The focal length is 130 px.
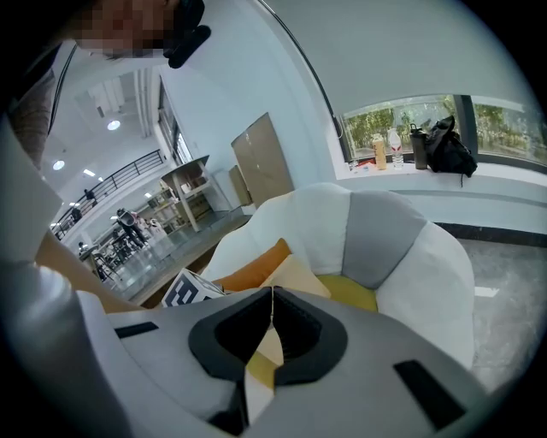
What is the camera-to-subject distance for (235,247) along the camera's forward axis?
0.554 meters

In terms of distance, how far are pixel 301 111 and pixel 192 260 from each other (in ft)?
4.567

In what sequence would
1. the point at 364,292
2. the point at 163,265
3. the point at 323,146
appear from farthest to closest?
the point at 163,265, the point at 323,146, the point at 364,292

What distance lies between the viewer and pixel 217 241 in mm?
1158

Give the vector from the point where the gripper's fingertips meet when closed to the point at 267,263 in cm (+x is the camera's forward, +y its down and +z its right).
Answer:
(29.9, 7.5, -1.3)

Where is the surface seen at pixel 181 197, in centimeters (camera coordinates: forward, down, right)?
(121.5, -28.5, -99.8)

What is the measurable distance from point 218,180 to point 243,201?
16.04 inches

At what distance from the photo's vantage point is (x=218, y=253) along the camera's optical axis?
0.552 metres

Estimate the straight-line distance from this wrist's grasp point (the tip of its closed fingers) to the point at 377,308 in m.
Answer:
0.351

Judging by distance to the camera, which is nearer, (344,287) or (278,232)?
(344,287)

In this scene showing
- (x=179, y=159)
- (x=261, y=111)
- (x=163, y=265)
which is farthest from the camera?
(x=179, y=159)

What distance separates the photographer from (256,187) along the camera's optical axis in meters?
1.321

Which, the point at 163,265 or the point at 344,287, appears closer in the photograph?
the point at 344,287

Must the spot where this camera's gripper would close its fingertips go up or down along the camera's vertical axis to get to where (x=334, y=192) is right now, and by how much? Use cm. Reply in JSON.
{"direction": "up", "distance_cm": 16.9}

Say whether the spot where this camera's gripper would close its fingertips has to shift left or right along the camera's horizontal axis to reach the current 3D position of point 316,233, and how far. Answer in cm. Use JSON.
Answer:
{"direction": "right", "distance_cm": 16.8}

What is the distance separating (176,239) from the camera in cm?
153.7

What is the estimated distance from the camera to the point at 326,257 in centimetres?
44.1

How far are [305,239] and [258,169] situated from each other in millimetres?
925

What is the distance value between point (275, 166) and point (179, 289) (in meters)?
1.047

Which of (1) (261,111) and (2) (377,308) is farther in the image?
(1) (261,111)

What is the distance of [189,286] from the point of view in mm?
140

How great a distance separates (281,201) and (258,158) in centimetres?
72.3

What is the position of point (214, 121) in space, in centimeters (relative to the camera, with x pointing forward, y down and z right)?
(118.2, -116.9, -67.2)

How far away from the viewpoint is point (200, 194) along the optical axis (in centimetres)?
221.7

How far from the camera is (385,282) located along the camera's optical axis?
0.275 metres

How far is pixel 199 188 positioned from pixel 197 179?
3.446 feet

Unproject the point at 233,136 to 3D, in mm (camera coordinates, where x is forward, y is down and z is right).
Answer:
(1138, -887, -404)
